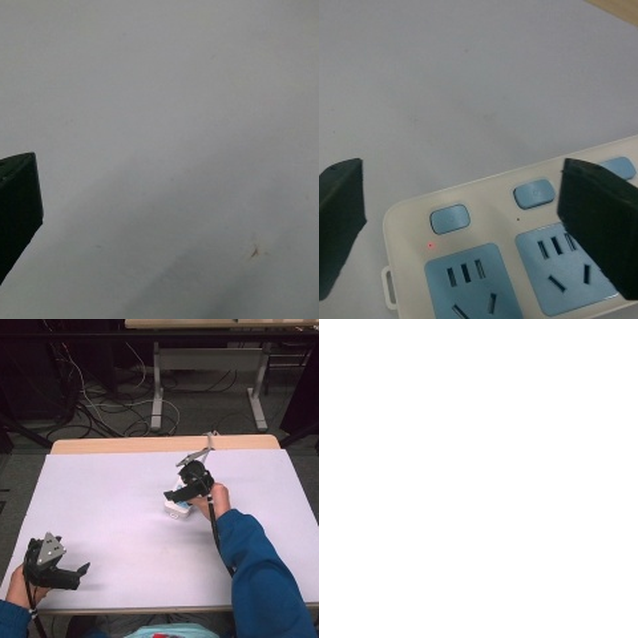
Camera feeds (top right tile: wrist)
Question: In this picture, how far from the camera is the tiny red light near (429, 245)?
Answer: About 5.1 inches

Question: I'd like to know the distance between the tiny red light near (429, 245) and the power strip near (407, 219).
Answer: About 0.6 inches

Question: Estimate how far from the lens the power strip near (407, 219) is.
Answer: About 5.3 inches

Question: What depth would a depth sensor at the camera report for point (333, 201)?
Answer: About 2.7 inches

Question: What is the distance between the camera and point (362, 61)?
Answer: About 8.5 inches

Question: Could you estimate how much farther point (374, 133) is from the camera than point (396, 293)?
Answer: About 2.7 inches

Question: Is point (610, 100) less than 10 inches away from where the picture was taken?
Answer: Yes

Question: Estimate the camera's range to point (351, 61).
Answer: About 8.5 inches

